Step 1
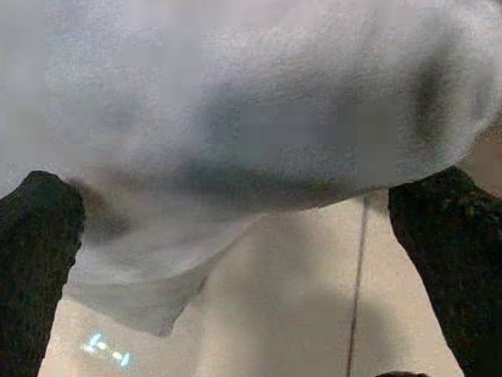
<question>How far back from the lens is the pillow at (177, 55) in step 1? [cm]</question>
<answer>7.5 cm</answer>
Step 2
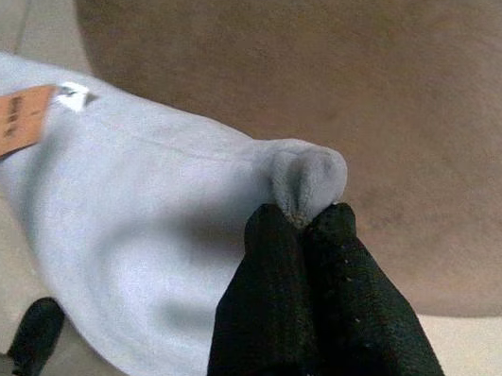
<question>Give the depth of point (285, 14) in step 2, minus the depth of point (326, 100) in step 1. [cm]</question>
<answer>34.8 cm</answer>
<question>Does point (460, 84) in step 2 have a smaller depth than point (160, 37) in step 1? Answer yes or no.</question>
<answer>no</answer>
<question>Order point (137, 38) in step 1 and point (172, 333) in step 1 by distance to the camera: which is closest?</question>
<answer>point (137, 38) in step 1</answer>
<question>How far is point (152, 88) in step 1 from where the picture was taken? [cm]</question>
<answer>8.3 cm</answer>
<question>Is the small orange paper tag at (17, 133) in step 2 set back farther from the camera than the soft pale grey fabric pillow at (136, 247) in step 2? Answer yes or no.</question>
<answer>yes</answer>
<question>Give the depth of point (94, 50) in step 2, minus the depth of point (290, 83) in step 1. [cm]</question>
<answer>36.4 cm</answer>
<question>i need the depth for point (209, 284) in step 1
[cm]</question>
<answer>48.6 cm</answer>
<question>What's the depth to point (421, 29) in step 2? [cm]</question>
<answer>43.5 cm</answer>
